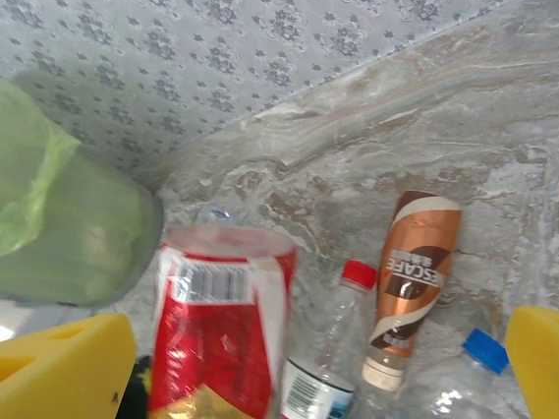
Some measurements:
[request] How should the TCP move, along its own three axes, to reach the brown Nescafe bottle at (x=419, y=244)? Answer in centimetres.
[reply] 8.5cm to the right, 10.7cm down and 19.3cm forward
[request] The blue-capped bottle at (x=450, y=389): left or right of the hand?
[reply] right
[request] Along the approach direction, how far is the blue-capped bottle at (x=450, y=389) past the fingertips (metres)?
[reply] 0.134m
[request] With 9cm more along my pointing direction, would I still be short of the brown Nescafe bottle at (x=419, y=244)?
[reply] yes
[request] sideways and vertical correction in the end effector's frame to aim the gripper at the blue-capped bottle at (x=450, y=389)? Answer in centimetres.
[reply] 10.7cm to the right and 20.6cm down
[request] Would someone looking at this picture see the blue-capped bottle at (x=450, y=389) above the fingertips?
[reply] no
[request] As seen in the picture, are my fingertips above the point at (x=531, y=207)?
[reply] no
